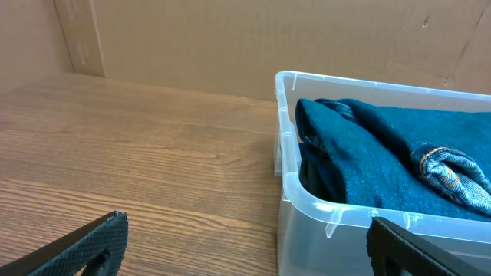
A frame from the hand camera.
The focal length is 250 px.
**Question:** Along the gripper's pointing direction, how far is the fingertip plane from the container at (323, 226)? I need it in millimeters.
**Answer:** 49 millimeters more.

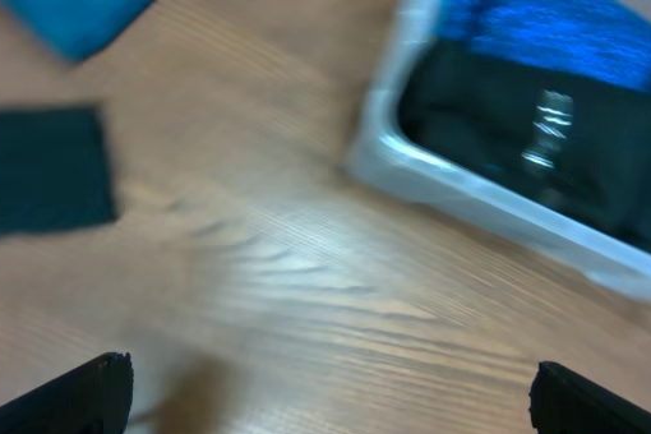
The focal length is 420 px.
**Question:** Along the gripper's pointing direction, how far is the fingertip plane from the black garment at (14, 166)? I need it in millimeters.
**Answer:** 212 millimeters more.

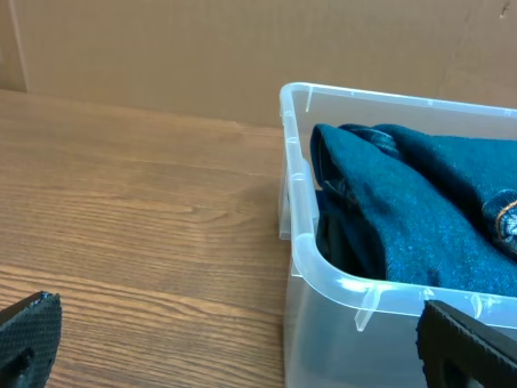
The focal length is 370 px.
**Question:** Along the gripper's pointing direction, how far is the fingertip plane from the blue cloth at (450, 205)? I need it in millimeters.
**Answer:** 109 millimeters more.

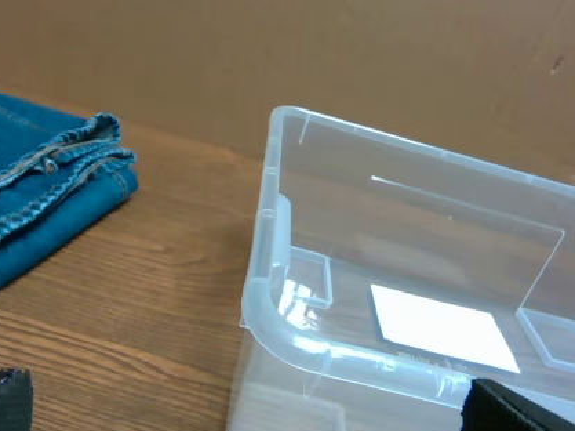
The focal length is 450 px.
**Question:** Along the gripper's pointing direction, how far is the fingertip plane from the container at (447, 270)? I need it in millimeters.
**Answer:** 307 millimeters more.

